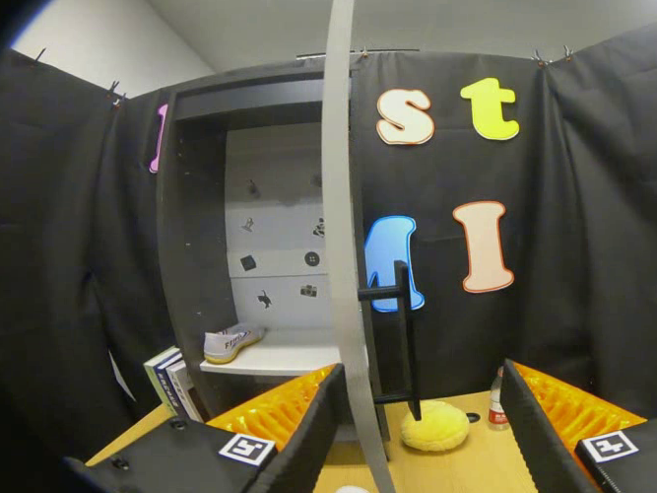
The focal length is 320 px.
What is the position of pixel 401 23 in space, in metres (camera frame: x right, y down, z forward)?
(0.198, -1.006, 0.963)

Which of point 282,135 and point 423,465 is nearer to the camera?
point 423,465

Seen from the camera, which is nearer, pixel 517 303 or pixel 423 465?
pixel 423 465

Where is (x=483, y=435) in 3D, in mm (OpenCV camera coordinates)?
(336, 552, 608)

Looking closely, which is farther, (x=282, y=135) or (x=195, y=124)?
(x=282, y=135)

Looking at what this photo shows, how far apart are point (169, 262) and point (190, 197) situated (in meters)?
0.177

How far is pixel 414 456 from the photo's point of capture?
1.966 feet

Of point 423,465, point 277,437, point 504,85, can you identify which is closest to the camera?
point 277,437

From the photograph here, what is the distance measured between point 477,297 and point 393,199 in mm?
413

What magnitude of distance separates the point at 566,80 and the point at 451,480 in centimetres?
129.3

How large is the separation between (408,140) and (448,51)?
45.5 centimetres

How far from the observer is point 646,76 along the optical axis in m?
0.391

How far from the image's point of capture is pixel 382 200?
0.913 meters

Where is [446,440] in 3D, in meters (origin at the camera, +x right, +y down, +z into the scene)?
(0.228, 0.519, 0.584)

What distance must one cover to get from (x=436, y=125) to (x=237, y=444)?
0.997 m

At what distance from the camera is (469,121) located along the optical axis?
0.857 m

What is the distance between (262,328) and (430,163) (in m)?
0.706

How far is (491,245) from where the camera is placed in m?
0.848

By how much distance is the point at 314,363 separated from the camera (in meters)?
0.607

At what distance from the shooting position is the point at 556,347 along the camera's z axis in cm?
73.9

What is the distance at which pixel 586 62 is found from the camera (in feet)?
1.913

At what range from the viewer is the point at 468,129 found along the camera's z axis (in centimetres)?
85.8

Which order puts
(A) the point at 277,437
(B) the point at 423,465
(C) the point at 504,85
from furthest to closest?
(C) the point at 504,85 > (B) the point at 423,465 > (A) the point at 277,437
